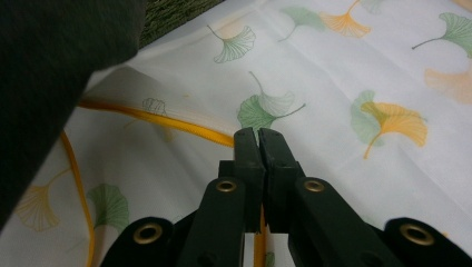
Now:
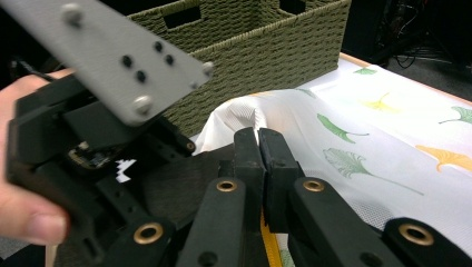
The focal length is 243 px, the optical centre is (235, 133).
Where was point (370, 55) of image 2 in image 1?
out of view
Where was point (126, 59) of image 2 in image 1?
moved
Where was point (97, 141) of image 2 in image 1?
moved
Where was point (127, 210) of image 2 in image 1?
out of view
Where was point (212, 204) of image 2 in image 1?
on the gripper
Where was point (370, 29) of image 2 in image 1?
out of view
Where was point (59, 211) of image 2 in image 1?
out of view
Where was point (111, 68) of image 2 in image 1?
out of view
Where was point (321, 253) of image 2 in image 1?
on the gripper
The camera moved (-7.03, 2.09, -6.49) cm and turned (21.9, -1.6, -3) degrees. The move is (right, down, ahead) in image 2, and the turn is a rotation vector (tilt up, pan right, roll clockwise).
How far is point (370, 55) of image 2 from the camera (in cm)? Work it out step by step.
In image 1: out of view, so can't triangulate
Estimated depth ≈ 135.9 cm
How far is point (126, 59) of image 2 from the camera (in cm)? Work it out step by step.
In image 1: it moved, so can't triangulate
Estimated depth ≈ 7.0 cm
